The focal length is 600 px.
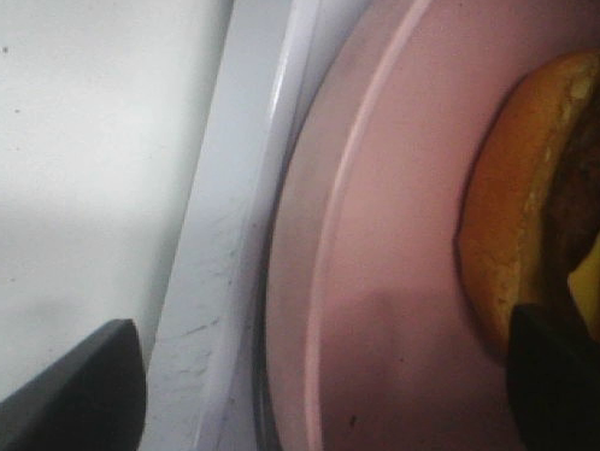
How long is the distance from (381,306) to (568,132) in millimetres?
68

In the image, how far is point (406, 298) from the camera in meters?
0.175

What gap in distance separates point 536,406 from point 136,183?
0.375 feet

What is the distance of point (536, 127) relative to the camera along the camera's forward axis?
0.159 meters

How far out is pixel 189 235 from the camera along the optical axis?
155mm

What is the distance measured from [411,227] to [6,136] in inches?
4.20

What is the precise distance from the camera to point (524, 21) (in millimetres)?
166

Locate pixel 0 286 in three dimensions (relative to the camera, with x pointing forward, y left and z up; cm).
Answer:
(15.0, 7.2, -1.5)

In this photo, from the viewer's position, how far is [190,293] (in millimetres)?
150

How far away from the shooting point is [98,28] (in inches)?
6.06

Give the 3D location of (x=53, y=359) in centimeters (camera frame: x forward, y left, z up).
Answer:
(9.3, 3.7, -2.0)

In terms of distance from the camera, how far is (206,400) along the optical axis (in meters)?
0.141

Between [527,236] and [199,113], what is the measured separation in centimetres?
9.8

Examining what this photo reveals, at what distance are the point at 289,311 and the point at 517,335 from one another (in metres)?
0.044

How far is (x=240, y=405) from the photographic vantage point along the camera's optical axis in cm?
14.7

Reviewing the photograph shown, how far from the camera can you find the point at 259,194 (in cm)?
14.0

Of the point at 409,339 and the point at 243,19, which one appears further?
the point at 409,339

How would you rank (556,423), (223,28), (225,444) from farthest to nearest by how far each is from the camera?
(223,28) → (225,444) → (556,423)

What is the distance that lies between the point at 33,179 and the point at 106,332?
5.8 centimetres

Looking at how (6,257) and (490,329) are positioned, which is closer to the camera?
(6,257)

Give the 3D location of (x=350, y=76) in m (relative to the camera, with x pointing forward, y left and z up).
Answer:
(0.117, -0.010, 0.029)

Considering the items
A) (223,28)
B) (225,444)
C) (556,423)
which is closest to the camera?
(556,423)
